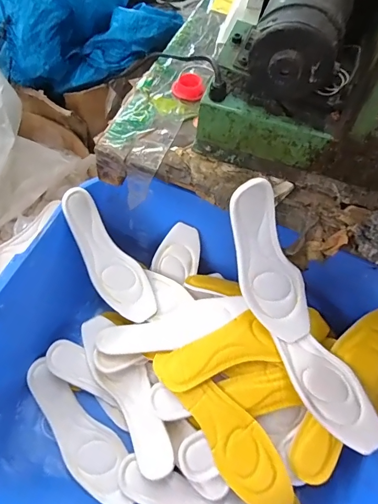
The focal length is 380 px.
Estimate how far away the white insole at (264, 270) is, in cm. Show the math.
Edge pixels: (239, 186), (293, 343)
Actual size ≈ 21.2 cm
Size in pixels = √((293 − 239)² + (343 − 186)²) = 166 px
Depth = focal length × actual size ÷ size in pixels = 380 × 21.2 ÷ 166 = 48.5 cm
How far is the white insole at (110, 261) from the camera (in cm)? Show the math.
Edge pixels: (63, 197), (149, 318)
Actual size ≈ 24.5 cm
Size in pixels = √((149 − 63)² + (318 − 197)²) = 148 px
Depth = focal length × actual size ÷ size in pixels = 380 × 24.5 ÷ 148 = 62.9 cm
